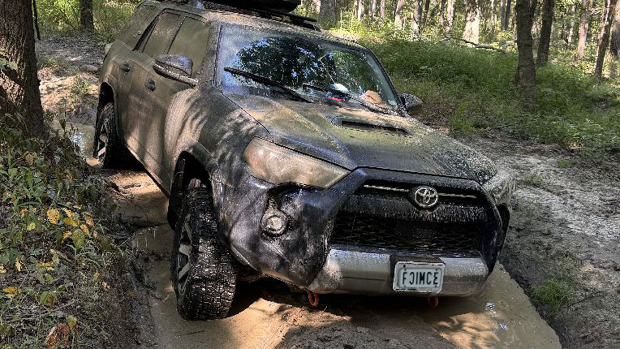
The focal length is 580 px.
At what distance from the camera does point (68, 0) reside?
52.8 ft

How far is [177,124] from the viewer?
4.47 m

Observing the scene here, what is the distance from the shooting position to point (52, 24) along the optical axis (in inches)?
547

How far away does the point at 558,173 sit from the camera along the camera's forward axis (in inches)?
288

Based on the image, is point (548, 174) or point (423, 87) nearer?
point (548, 174)

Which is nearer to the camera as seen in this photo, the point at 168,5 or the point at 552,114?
the point at 168,5

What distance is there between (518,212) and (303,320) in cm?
315

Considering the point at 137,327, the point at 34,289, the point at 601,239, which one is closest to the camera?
the point at 34,289

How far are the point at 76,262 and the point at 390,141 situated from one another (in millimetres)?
2123

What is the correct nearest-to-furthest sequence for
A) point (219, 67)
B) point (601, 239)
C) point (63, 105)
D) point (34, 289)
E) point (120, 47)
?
1. point (34, 289)
2. point (219, 67)
3. point (601, 239)
4. point (120, 47)
5. point (63, 105)

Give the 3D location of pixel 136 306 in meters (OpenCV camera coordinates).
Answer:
(-1.20, 0.91, 4.03)

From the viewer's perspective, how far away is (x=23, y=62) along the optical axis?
5043 millimetres

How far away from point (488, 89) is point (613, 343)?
921cm

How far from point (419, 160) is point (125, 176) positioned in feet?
13.0

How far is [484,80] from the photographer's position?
1321cm

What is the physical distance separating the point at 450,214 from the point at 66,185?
2798mm

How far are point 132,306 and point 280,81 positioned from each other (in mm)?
1991

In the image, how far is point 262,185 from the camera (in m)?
3.37

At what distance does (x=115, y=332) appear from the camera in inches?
134

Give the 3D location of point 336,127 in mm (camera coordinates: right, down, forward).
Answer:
(177, -313, 3871)

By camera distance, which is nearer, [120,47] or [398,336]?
[398,336]

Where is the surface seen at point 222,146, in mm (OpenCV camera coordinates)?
(-562, -178, 3754)

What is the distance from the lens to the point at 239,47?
4.62 meters
